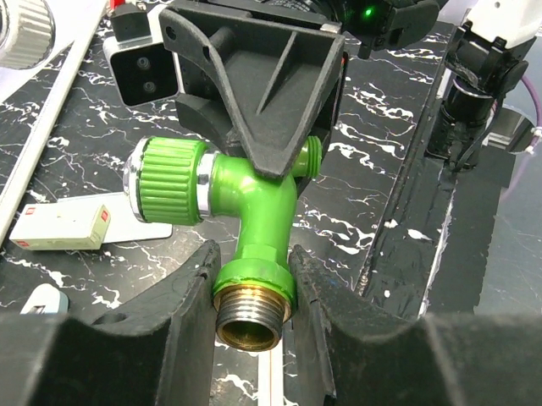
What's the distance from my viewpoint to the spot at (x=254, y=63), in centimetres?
18.0 centimetres or so.
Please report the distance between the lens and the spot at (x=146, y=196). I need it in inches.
Estimated at 5.5 inches.
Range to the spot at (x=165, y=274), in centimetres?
44.9 centimetres from the camera.
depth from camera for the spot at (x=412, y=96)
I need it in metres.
Its depth is about 0.597 metres.
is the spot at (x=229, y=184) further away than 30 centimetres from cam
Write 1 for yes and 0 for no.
0
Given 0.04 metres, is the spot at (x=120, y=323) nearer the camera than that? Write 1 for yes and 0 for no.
0
